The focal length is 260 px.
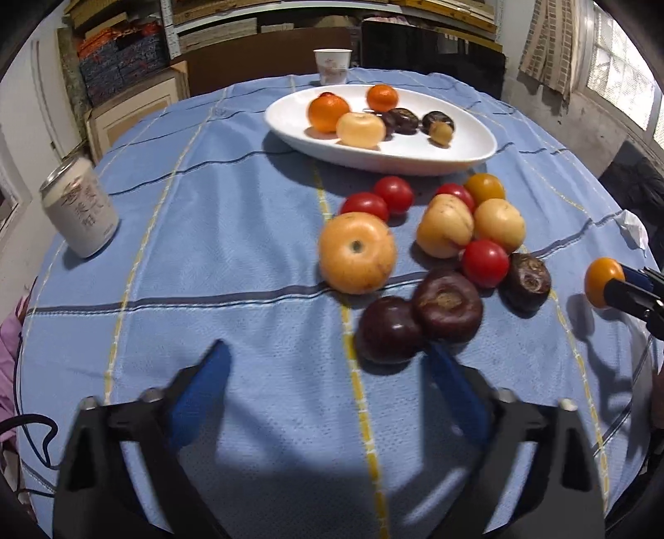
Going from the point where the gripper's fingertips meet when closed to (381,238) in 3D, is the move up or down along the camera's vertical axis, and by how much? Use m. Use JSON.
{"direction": "up", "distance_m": 0.053}

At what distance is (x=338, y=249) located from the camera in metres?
0.127

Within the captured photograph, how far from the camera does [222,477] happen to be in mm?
84

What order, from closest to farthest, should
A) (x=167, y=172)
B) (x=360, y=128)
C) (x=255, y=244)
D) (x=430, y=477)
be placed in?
1. (x=430, y=477)
2. (x=255, y=244)
3. (x=360, y=128)
4. (x=167, y=172)

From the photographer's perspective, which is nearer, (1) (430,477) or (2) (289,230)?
(1) (430,477)

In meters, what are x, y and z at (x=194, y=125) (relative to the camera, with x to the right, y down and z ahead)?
(-0.221, -0.245, 0.326)

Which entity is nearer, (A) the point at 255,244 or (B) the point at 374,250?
(B) the point at 374,250

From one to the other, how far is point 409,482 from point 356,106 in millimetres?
397

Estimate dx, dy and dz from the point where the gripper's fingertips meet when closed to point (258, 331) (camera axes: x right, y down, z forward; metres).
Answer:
(-0.037, -0.004, 0.001)

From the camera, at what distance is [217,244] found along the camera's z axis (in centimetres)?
16.8

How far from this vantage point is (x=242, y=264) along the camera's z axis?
15.7cm

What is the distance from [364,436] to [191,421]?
0.075 meters

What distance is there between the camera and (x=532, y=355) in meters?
0.113

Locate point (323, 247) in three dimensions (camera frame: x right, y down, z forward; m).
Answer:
(-0.003, -0.014, 0.132)

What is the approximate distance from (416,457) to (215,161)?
0.299 meters

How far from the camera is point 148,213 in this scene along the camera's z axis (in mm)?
196

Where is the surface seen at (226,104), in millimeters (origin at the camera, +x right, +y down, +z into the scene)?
(-193, -319, 378)

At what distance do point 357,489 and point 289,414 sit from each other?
0.049 m

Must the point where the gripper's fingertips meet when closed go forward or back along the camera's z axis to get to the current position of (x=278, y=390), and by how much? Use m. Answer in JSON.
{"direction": "back", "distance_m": 0.019}

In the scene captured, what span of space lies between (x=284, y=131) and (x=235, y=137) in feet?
0.406

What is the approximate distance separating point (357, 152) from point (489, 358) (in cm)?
15.8

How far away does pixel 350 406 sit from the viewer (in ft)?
0.353

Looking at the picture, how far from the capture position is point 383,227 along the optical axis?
0.432 ft

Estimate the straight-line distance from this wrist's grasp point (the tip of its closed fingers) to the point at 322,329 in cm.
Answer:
0.6

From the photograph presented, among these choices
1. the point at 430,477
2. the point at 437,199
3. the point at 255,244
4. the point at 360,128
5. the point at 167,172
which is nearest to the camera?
the point at 430,477

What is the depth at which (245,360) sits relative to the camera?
0.396ft
